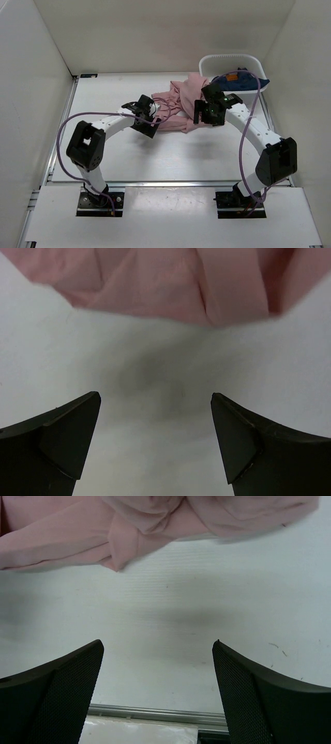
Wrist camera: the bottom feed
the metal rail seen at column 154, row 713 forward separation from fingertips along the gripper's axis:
2.3 cm
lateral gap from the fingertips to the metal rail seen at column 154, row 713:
1.4 cm left
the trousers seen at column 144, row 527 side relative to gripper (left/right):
Left
